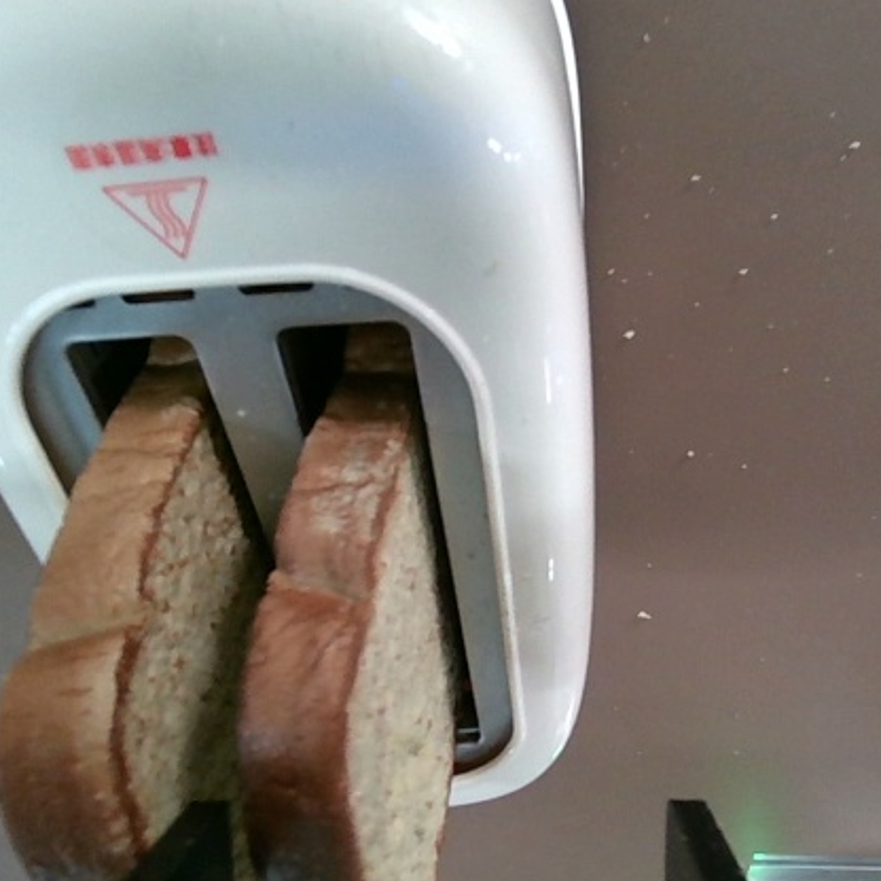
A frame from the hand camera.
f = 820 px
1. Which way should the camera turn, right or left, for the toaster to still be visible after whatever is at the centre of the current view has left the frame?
left
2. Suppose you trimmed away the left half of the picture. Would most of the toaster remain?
no
